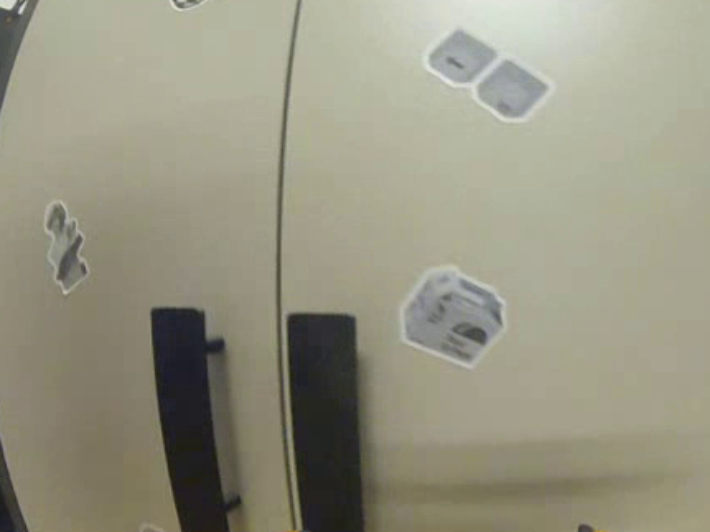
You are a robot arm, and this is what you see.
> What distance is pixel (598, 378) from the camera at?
21.0 centimeters
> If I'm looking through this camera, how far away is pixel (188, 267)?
27.3 centimeters
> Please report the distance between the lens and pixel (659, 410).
20.1 centimeters
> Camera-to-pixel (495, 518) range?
22.0 centimeters
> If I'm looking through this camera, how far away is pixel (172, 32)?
29.3 centimeters
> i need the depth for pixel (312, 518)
20.8 centimeters
